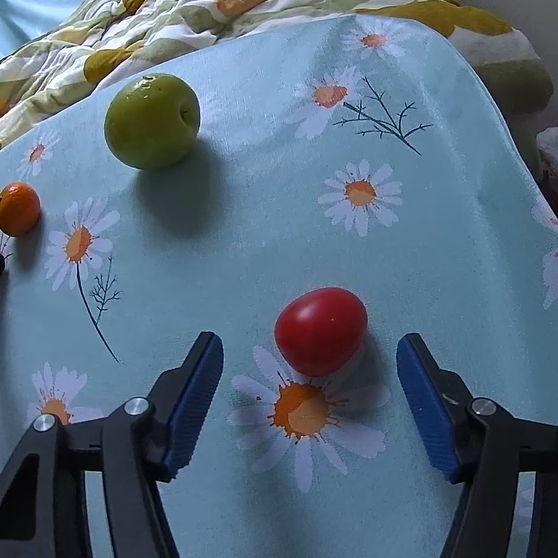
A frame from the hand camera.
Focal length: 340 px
A horizontal line sweeps down the photo from the top edge. Which of the red tomato near x=320, y=329 or the green apple does it touch first? Answer: the green apple
If the arm on the image's right takes whichever of the two is further right, which does it take, the green apple or the red tomato near x=320, y=329? Answer: the red tomato
Someone directly behind the camera, looking where it looks, wants to face the green apple. Should they turn left or right? Answer: left
Scanning the photo from top to bottom, do you reach the red tomato near x=320, y=329 after the green apple? Answer: yes
